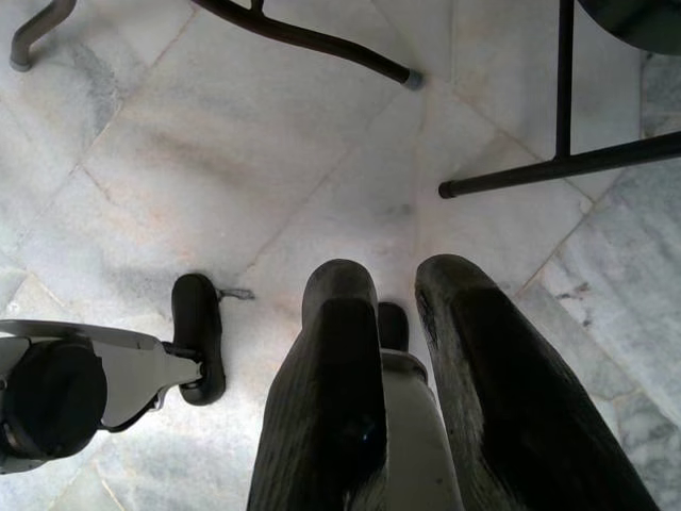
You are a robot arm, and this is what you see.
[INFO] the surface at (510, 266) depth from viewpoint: 0.616 meters
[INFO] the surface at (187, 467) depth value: 0.656 meters
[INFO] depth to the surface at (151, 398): 0.458 meters
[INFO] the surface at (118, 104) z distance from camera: 0.660 meters
